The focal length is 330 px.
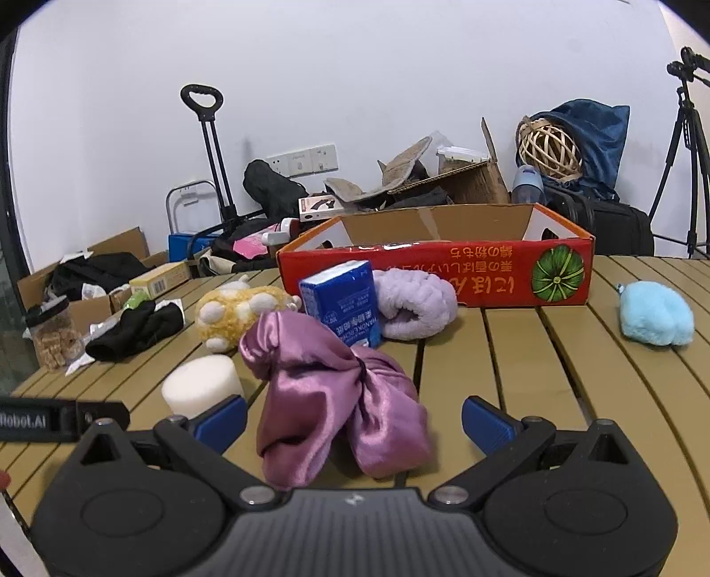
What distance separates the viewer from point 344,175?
103.2 cm

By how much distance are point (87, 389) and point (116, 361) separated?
0.194 feet

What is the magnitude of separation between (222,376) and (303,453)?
0.12 metres

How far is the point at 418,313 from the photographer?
25.6 cm

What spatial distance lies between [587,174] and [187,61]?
4.841 ft

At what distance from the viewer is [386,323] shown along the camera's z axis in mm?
279

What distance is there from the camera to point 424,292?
25.4 cm

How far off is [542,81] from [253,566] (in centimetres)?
121.1

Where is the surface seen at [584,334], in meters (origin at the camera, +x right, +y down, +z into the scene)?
(0.200, 0.013, 0.239)

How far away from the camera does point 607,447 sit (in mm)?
71

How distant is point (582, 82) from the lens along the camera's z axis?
26.28 inches

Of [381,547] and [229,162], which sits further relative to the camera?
[229,162]

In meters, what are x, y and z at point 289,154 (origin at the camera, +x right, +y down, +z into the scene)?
(-0.231, -0.575, 1.025)

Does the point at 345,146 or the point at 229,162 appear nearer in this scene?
the point at 345,146

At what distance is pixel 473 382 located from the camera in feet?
0.72

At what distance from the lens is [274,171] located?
1003mm

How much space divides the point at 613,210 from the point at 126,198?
1.84 meters

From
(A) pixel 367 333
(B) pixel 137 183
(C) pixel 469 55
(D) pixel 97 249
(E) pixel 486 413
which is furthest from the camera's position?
(D) pixel 97 249

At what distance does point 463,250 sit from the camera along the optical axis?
29.0 cm

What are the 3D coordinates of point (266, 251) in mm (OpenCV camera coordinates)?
(-209, -160, 738)

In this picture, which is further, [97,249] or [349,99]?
[97,249]

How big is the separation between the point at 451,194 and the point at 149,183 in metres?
1.29

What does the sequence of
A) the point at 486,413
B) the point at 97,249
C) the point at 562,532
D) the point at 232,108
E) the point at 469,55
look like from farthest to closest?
1. the point at 97,249
2. the point at 232,108
3. the point at 469,55
4. the point at 486,413
5. the point at 562,532
